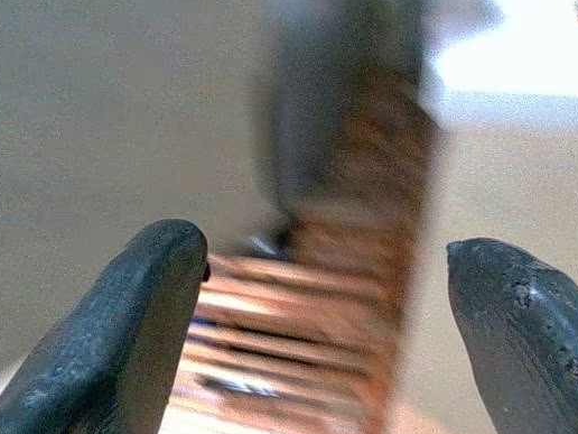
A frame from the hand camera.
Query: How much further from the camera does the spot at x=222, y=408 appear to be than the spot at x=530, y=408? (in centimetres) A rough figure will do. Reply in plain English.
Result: Roughly 85cm farther from the camera.
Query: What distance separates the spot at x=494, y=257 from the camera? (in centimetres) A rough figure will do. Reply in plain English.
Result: About 8cm from the camera.
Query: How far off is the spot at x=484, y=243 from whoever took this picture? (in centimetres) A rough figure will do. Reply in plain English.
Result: Estimated at 9cm.
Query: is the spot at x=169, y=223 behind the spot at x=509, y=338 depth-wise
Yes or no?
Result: yes
